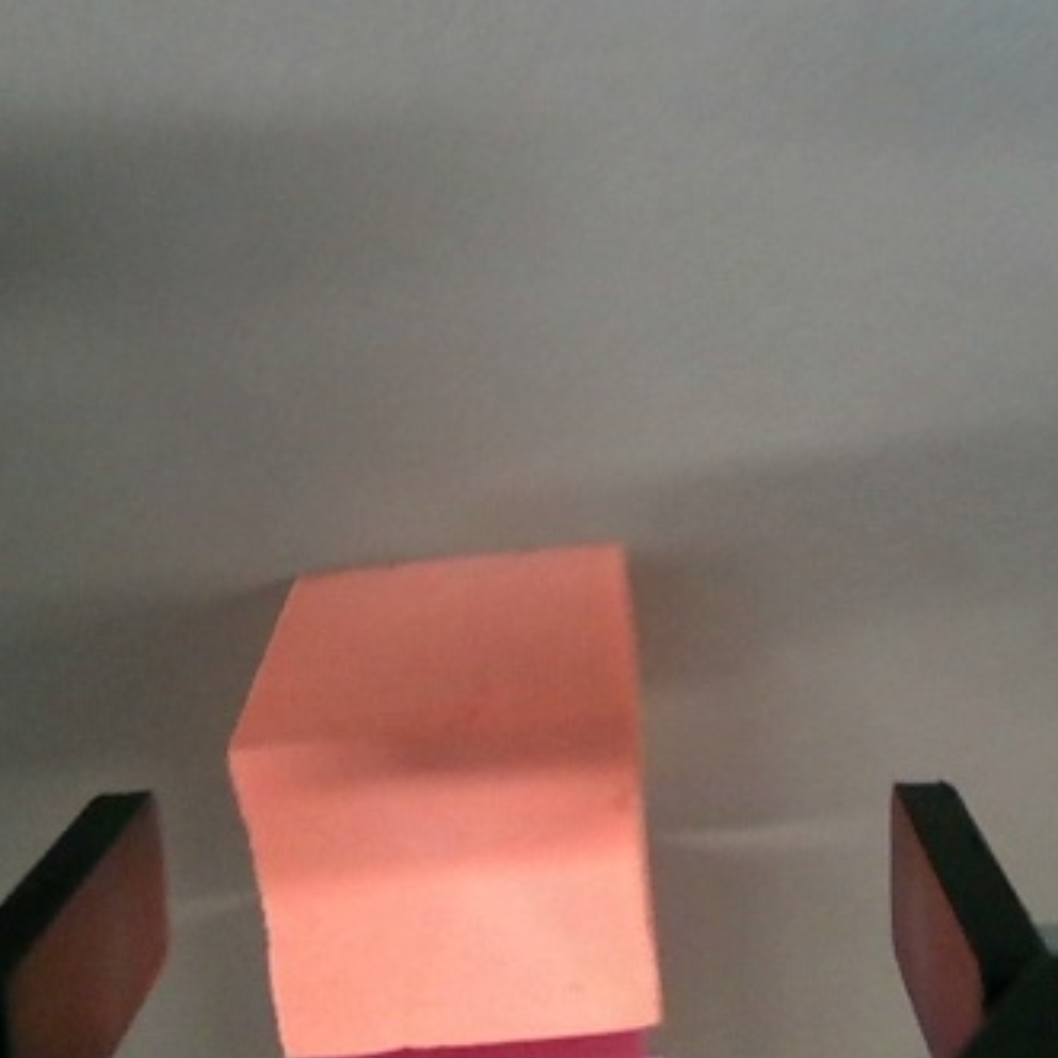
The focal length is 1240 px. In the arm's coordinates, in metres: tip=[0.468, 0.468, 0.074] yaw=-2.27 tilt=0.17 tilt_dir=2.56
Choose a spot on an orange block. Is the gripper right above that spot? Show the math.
Orange block: at (439, 733)
Where the gripper would land: (539, 671)
Offset right in the image ~ -0.015 m
Offset up in the image ~ -0.004 m
Image right, in the arm's axes = (cos(yaw), sin(yaw)) = (cos(-2.27), sin(-2.27)) = (-0.644, -0.765)
Image up, in the arm's axes = (-sin(yaw), cos(yaw)) = (0.765, -0.644)
Move = offset right * image right + offset up * image up = -0.015 * (-0.644, -0.765) + (-0.004) * (0.765, -0.644) = (0.007, 0.014) m
Goal = tip + move = (0.468, 0.468) + (0.007, 0.014) = (0.475, 0.482) m
Distance to move = sqrt(0.007**2 + 0.014**2) = 0.016 m
Lined up (within 0.02 m)? 0.016 < 0.02, so yes
